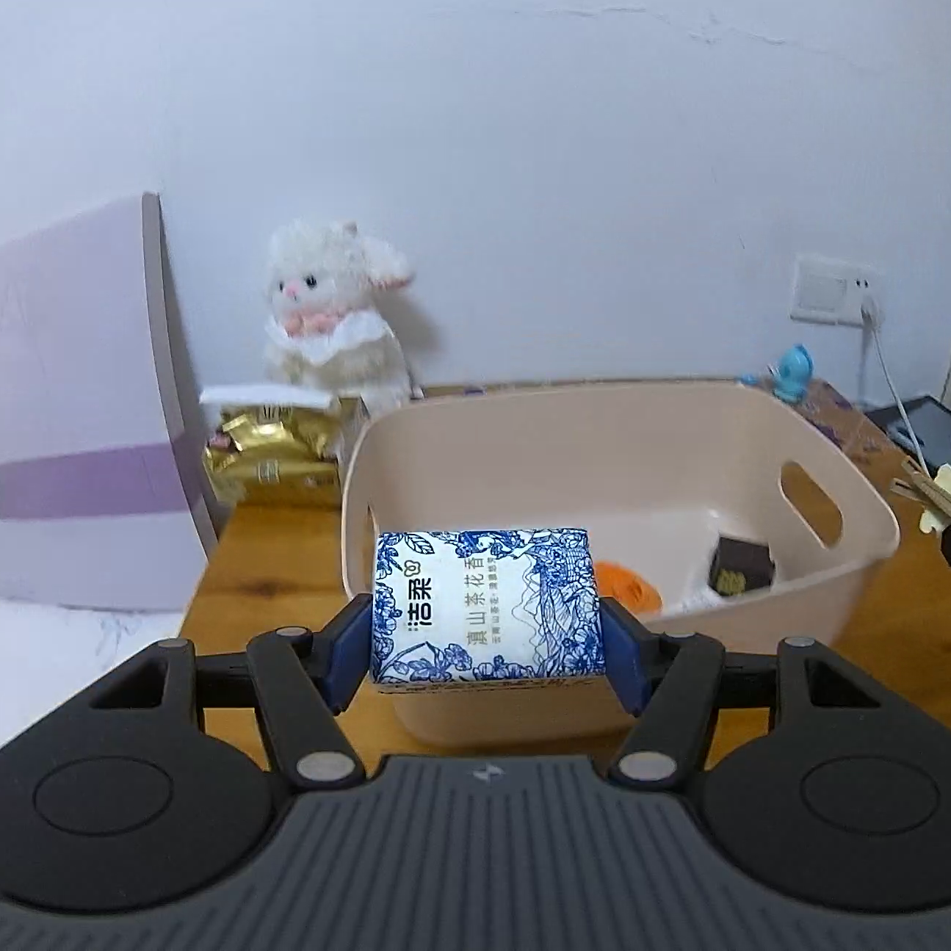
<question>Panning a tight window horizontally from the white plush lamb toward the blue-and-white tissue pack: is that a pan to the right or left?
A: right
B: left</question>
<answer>A</answer>
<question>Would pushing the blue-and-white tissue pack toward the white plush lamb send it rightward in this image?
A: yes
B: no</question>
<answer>B</answer>
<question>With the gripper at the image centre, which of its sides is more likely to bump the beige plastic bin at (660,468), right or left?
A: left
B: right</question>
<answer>B</answer>
